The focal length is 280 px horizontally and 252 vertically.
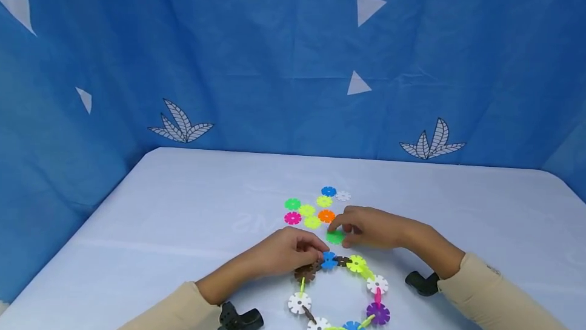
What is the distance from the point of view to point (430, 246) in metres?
0.360

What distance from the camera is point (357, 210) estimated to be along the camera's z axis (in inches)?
18.10

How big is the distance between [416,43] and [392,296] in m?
0.482

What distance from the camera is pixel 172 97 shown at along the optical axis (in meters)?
0.627

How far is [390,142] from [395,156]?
2.09 inches

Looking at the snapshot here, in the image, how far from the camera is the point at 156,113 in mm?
657

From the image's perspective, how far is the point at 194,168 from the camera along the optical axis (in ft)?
2.127

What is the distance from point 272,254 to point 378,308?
17.3 centimetres

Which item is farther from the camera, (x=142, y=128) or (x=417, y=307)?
(x=142, y=128)

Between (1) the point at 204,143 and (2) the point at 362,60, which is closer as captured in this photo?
(2) the point at 362,60

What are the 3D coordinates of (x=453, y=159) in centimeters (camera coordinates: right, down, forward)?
(39.7, -1.5, 66.4)

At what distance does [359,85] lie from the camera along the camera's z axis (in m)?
0.566

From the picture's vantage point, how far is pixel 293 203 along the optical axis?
1.850 feet

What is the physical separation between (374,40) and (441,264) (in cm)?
43.1

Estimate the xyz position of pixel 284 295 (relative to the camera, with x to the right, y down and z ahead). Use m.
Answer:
(-0.013, 0.217, 0.412)

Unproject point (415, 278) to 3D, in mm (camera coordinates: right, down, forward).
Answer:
(188, 193, 408)

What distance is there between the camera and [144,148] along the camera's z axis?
2.280 feet

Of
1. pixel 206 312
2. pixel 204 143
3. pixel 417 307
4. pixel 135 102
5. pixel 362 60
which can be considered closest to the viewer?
pixel 206 312

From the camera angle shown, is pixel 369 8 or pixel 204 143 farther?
pixel 204 143

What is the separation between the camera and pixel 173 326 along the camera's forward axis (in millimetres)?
321

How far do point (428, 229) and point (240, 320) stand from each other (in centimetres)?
29.1

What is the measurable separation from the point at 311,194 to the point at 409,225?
0.762 ft

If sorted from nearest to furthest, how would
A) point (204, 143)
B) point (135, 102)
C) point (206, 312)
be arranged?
point (206, 312), point (135, 102), point (204, 143)
